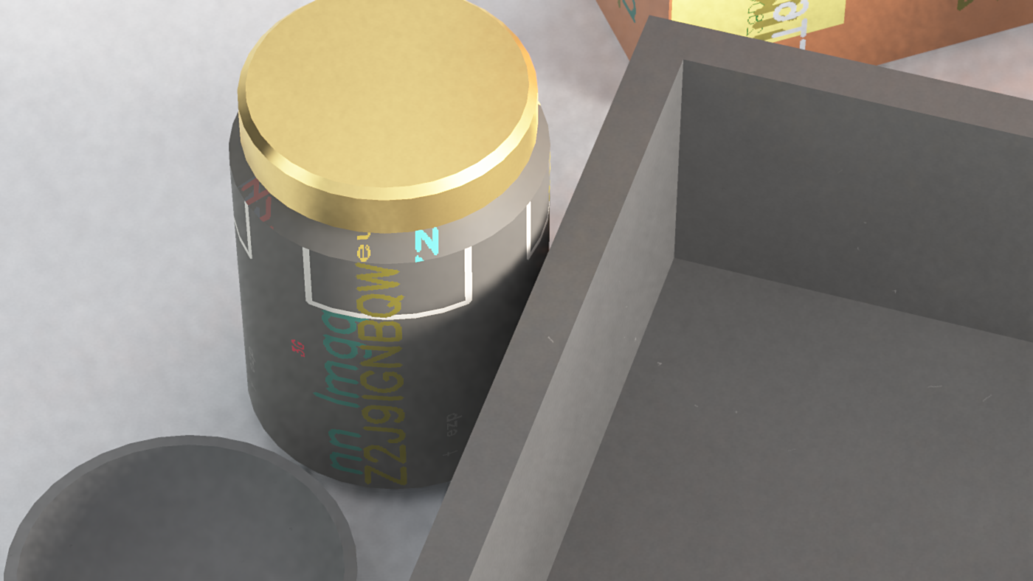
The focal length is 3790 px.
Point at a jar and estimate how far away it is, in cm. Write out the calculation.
Location: (384, 229)
Edge pixels: (236, 244), (549, 244)
Span in the image = 549 - 236 = 313 px
Real span: about 7.3 cm
Depth = focal length * real span / span in the image = 3790 * 7.3 / 313 = 88.4 cm
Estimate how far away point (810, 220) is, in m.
0.946
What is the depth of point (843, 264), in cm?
95.4
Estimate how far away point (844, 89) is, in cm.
91.2
